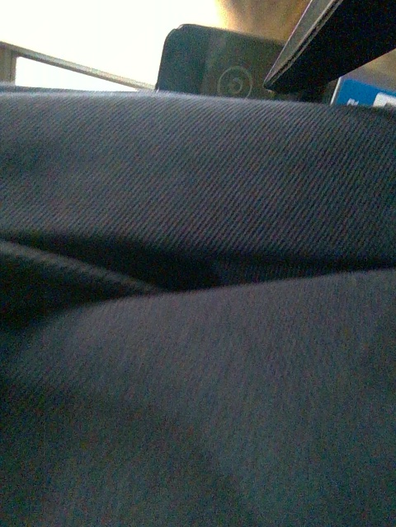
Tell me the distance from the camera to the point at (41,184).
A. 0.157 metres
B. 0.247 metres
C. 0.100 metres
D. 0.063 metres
D
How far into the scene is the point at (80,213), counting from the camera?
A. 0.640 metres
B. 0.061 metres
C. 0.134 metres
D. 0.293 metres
B
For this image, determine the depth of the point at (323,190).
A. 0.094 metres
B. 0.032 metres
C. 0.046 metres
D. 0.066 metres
D
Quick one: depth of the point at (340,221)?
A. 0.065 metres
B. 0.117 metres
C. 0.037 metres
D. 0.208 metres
A
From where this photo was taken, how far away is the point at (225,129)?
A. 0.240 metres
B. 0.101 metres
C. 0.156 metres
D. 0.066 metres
D
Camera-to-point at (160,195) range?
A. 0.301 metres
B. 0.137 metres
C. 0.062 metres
C
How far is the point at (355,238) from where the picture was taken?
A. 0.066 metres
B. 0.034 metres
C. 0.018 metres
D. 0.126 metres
A
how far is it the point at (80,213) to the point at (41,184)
0.010 metres
